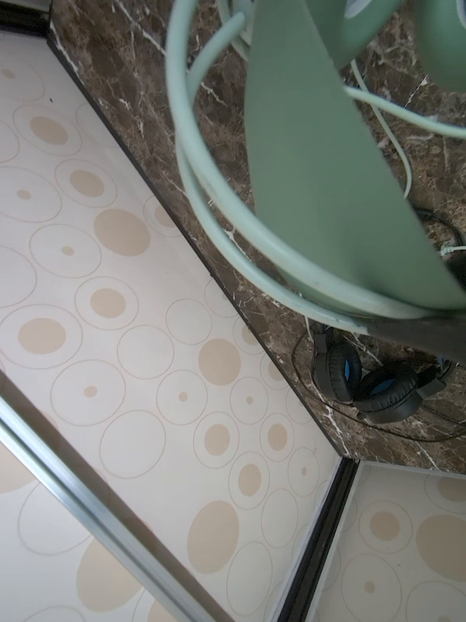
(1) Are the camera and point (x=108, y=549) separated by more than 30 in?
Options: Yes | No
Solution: No
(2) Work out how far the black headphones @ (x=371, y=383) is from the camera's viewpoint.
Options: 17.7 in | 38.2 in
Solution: 17.7 in
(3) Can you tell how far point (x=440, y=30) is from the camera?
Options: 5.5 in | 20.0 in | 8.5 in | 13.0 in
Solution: 5.5 in
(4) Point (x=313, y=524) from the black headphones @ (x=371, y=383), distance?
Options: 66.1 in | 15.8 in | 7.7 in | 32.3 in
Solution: 15.8 in
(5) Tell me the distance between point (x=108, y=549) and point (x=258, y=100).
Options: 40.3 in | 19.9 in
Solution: 19.9 in
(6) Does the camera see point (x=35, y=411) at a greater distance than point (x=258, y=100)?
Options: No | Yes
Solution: Yes
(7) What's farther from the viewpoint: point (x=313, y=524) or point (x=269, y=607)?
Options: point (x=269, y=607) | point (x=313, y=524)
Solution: point (x=313, y=524)
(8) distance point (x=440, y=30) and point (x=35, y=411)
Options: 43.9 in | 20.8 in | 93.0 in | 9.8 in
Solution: 20.8 in
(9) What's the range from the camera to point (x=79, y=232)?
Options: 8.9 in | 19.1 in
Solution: 19.1 in
